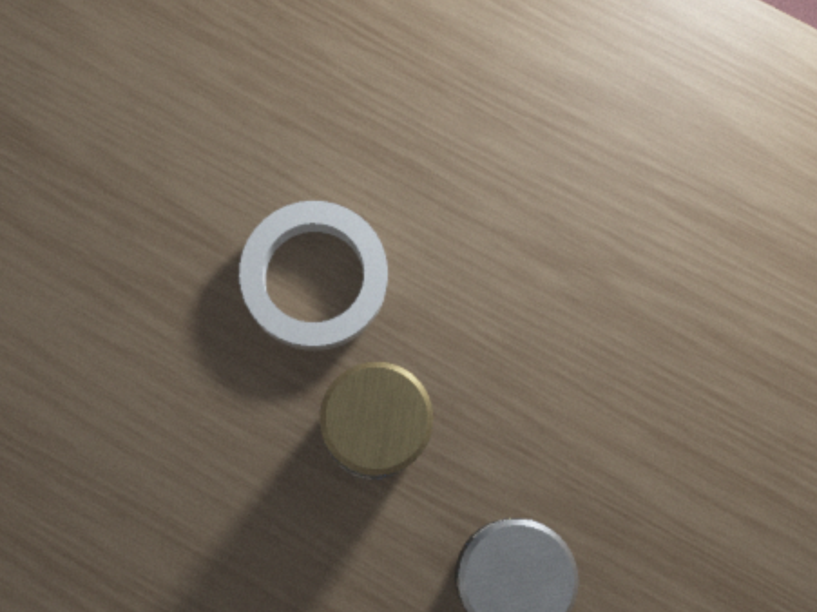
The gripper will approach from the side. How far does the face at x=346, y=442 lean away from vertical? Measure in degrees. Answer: 89
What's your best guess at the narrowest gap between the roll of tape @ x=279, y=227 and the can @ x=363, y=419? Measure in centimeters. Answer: 3.2
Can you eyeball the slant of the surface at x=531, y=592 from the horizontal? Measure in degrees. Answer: 0
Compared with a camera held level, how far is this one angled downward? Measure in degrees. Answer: 78
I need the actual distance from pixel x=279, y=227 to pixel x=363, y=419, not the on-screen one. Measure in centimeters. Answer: 18.4
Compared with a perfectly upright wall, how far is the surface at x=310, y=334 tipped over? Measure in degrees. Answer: 89
